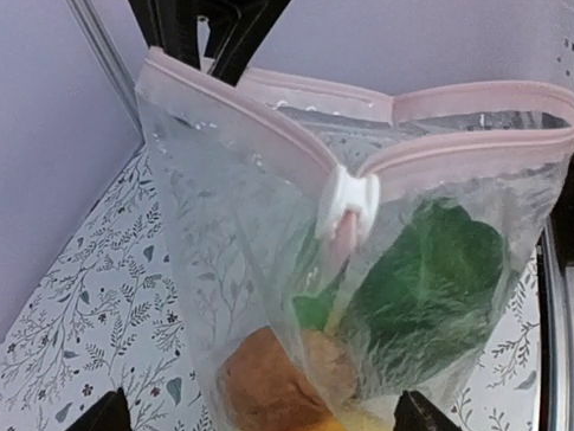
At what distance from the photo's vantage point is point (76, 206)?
68.2cm

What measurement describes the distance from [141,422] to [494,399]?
354mm

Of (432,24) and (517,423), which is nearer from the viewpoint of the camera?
(517,423)

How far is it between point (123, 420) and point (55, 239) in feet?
2.183

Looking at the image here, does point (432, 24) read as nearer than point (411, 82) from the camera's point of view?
Yes

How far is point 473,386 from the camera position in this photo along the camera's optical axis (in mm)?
320

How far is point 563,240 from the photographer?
0.379m

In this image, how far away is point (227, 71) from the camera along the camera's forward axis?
0.155 m

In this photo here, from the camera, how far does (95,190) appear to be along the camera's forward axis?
0.723m

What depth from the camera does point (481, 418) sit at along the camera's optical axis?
0.977 feet

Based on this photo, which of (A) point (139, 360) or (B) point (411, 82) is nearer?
(A) point (139, 360)

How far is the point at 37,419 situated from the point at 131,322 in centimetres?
18.8

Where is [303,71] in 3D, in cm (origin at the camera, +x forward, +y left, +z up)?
(64.6, -2.9, 24.0)

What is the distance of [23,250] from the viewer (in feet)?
1.889

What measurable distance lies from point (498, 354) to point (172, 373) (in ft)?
1.115

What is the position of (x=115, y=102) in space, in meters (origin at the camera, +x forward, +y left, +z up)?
(0.756, 0.351, 0.233)

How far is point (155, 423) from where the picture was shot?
373mm
